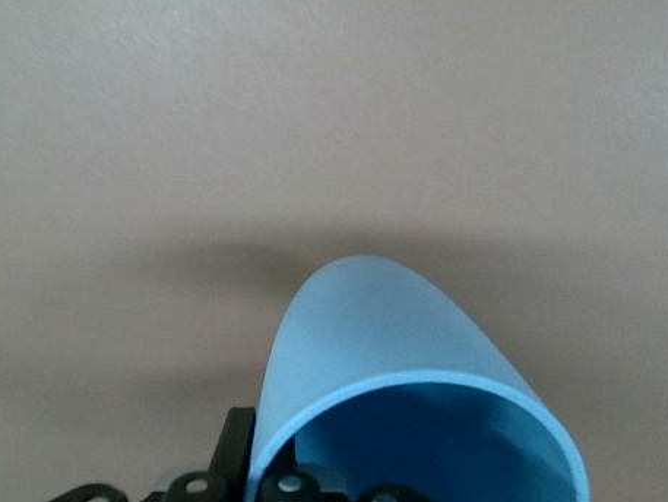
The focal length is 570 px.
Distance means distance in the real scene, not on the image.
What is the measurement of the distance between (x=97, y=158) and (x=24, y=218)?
1.74 inches

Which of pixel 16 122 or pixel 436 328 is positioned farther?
pixel 16 122

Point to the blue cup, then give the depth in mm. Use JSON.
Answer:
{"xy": [408, 432], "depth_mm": 206}

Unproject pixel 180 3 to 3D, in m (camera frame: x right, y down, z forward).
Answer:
(-0.065, -0.105, 0.231)

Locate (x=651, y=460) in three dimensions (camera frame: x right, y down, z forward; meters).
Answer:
(0.162, 0.107, 0.305)

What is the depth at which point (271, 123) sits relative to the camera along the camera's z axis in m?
0.247

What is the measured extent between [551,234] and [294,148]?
0.126 meters

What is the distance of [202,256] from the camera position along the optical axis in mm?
258

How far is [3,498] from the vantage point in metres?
0.278

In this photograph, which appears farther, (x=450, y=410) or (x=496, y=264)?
(x=496, y=264)

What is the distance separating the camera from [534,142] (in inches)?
10.21

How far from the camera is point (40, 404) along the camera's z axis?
0.268 m

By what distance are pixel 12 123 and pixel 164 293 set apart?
0.101 meters

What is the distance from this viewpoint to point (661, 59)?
255 mm

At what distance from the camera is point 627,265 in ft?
0.911

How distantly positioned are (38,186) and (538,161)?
22.6 cm

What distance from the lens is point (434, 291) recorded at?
19.8 cm

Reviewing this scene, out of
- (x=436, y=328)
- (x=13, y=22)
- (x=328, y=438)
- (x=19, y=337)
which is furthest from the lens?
(x=19, y=337)
